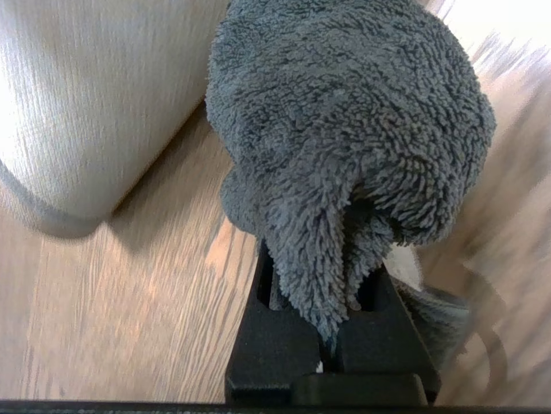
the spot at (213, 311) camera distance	31.2 centimeters
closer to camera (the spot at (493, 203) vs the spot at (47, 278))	The spot at (493, 203)
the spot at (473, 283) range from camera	22.4 centimeters
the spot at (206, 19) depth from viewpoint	18.8 centimeters
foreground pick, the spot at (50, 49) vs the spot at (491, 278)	The spot at (50, 49)
